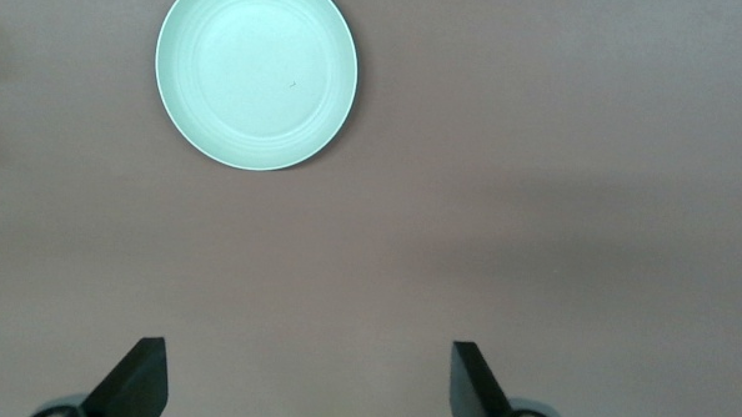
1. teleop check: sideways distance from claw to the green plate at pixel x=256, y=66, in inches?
Estimate: 3.4 inches left.
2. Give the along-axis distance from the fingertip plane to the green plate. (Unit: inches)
Around 16.2 inches forward.
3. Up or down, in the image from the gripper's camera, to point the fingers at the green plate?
Should be up.
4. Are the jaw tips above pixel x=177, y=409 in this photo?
Yes.
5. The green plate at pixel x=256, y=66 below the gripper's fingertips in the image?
No.
